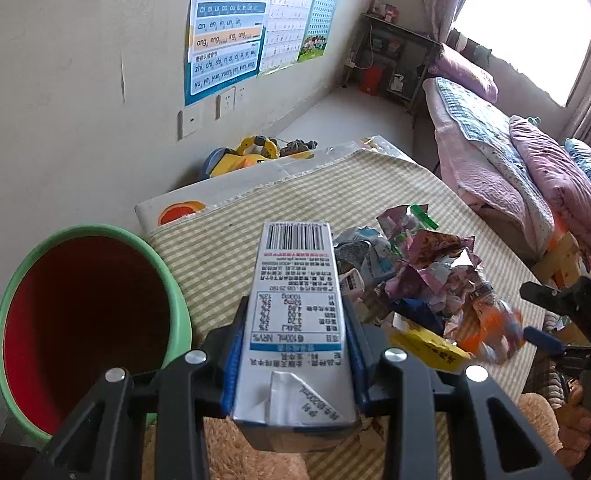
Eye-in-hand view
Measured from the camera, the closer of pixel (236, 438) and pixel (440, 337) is pixel (236, 438).
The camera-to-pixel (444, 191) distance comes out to 503 millimetres.
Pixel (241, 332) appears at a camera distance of 93 millimetres.
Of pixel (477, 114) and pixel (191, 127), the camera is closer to pixel (191, 127).
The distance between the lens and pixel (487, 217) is 504 millimetres.
